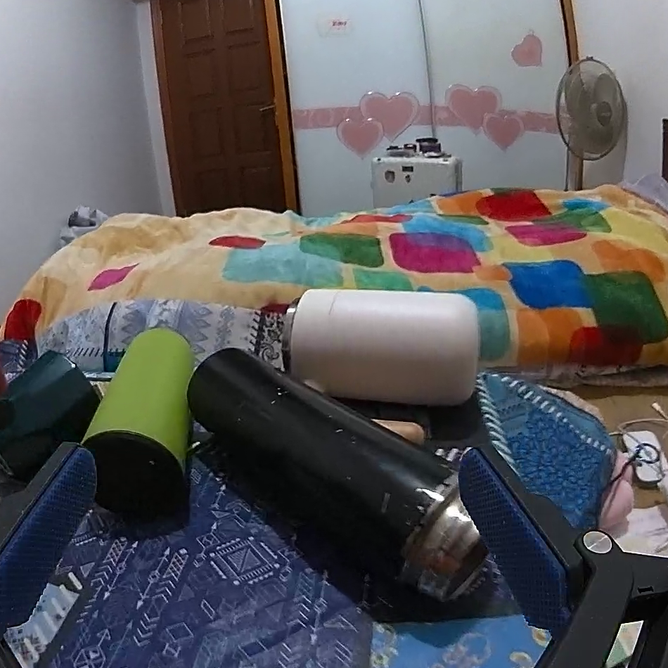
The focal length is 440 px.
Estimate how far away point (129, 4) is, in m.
2.14
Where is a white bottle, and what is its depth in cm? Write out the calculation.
Location: (387, 347)
Edges: (284, 343), (478, 350)
Span in pixels = sqrt((478 - 284)^2 + (350 - 343)^2) = 194 px
True span ≈ 13.3 cm
Depth = focal length * true span / span in pixels = 440 * 13.3 / 194 = 30.2 cm
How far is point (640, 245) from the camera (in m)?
0.62
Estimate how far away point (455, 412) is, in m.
0.29
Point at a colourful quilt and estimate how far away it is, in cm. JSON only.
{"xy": [590, 277], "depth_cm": 59.5}
